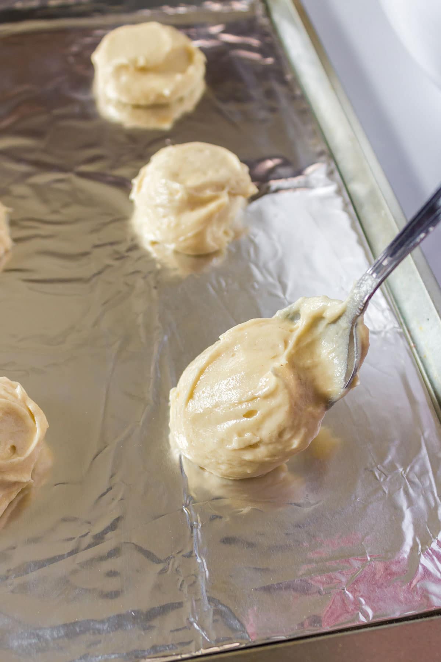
Input: Would a ruler show the cookie dough ball seen at (260, 391) as wider than 70 mm?
1. No
2. Yes
Output: 1
Input: What size is the cookie dough ball seen at (260, 391) along its longest edge?
1. 138 mm
2. 66 mm
Output: 2
